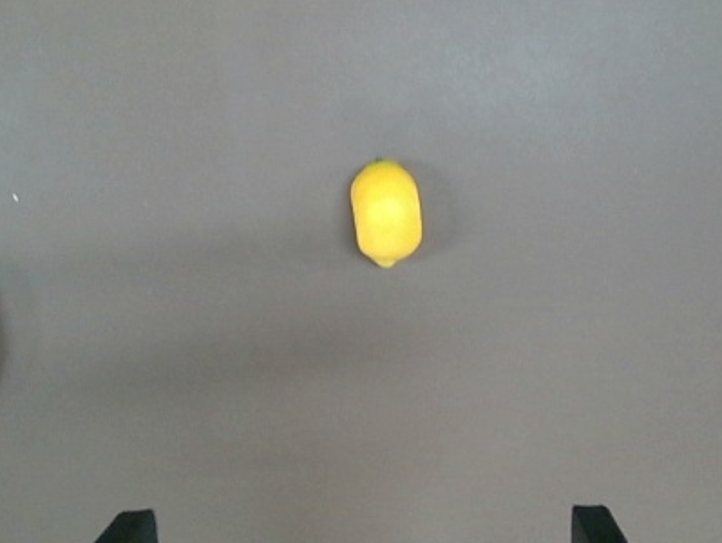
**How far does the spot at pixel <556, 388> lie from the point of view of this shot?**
Around 0.653 metres.

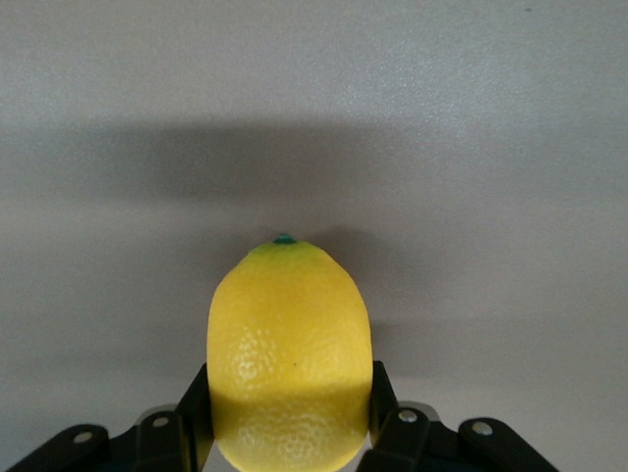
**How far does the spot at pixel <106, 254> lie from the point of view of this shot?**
Around 0.161 metres.

